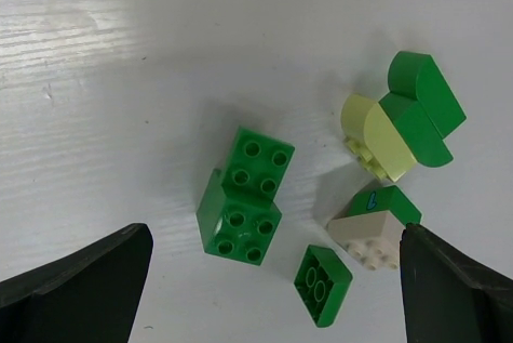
Is the gripper's aim off the dark green stepped brick seen at <243, 196> by no more than 0.03m? Write 1 for yes and 0 for no.
Answer:
0
how far forward along the tool axis is the dark green stepped brick seen at <243, 196> relative to the finger tips
Answer:
approximately 0.055m
